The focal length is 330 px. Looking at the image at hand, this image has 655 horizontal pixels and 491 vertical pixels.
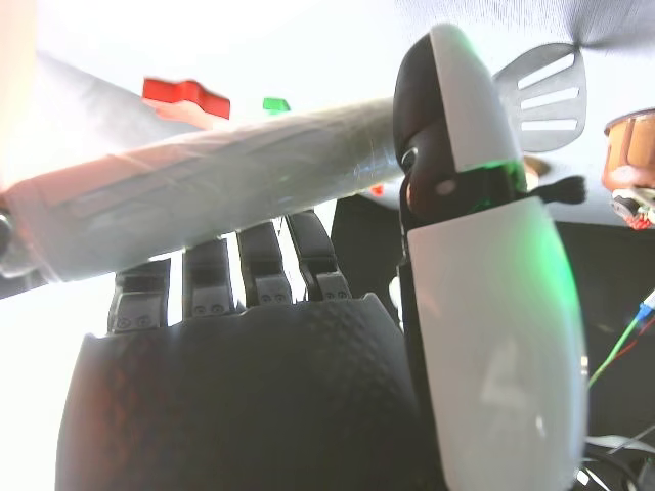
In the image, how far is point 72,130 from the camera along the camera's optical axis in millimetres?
260

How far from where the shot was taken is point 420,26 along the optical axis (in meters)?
0.156

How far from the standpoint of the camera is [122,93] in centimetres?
27.8

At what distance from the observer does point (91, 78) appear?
256 mm

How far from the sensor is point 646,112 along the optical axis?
0.193m

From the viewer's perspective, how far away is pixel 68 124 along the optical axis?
0.842 ft

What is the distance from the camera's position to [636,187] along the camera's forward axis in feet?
0.667

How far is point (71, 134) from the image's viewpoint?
0.260 m

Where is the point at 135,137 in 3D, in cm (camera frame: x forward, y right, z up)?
(29.8, -18.2, 11.8)

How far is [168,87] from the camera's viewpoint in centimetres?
25.2
